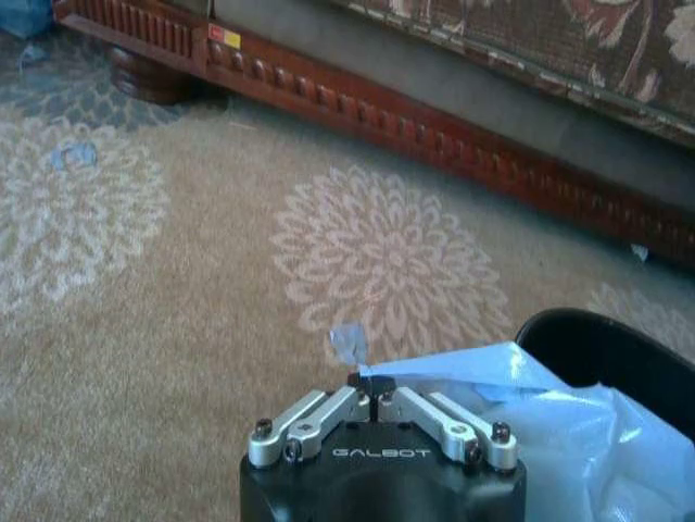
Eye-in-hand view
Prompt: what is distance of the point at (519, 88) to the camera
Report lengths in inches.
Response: Depth: 25 inches.

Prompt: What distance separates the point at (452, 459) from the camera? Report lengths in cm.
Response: 12 centimeters or so.

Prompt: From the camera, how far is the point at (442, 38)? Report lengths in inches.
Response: It's roughly 21 inches from the lens.

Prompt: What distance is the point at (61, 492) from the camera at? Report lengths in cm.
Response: The point at (61, 492) sits about 32 centimeters away.

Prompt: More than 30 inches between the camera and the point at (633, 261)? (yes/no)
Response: Yes

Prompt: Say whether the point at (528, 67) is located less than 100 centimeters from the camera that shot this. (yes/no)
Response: Yes

